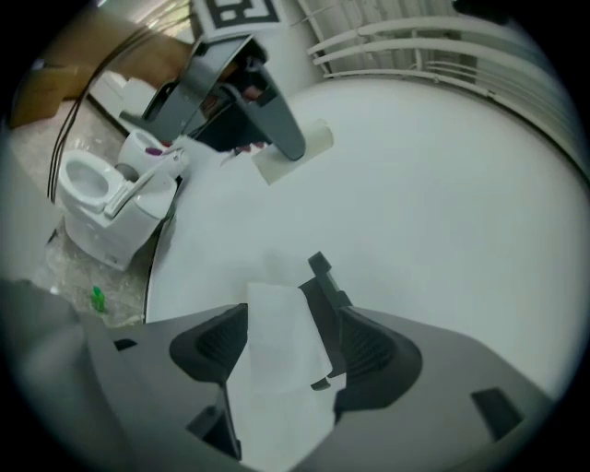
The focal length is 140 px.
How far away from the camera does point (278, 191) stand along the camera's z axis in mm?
430

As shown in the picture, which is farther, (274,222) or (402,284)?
(274,222)

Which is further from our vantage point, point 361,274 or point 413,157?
point 413,157

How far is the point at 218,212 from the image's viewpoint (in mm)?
560

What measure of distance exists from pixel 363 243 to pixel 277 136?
22.5cm

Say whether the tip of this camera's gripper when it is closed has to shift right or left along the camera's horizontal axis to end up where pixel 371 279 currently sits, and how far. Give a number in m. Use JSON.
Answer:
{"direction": "right", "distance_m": 0.140}

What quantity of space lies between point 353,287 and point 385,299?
57 millimetres

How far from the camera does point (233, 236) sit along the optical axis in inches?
16.91

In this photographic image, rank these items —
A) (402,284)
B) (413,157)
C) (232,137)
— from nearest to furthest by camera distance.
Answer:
(232,137) → (402,284) → (413,157)

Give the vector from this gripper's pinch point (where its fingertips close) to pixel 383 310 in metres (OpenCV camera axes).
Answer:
(0.150, 0.065, 0.078)

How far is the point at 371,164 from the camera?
1.051 ft

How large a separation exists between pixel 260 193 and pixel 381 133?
47.1cm

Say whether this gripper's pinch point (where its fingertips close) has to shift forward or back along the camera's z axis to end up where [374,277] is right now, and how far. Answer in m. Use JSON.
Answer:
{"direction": "forward", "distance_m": 0.108}

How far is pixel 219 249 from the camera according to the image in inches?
17.07

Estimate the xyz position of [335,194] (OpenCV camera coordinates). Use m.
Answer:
(0.101, -0.105, 0.329)

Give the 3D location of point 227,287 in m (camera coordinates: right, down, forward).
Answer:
(-0.183, 0.138, 0.348)

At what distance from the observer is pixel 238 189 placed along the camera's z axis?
0.568 m

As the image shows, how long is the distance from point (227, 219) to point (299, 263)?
0.353m

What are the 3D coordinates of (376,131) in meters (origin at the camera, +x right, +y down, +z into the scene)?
(0.286, -0.366, 0.375)

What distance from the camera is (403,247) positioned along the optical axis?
0.691 feet

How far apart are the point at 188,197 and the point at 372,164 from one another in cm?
123.1

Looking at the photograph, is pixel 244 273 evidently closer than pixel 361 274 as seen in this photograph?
No

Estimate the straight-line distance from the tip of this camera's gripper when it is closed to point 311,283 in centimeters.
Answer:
14.8

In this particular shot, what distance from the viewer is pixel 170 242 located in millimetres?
720

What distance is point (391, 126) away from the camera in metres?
0.357

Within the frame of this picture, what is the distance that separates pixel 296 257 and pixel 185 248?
1.932ft

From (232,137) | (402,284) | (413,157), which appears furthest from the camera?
(413,157)
